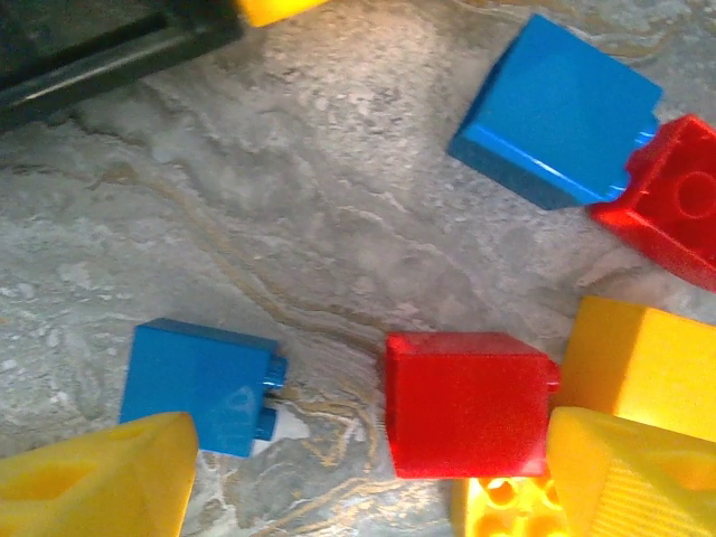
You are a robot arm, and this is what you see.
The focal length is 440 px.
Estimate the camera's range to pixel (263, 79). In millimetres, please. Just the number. 135
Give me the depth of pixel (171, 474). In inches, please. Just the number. 3.3
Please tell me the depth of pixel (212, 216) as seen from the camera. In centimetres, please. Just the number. 13.6
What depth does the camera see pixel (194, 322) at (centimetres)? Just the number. 13.7
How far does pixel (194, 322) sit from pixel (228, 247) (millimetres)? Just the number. 26
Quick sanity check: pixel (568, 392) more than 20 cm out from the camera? no
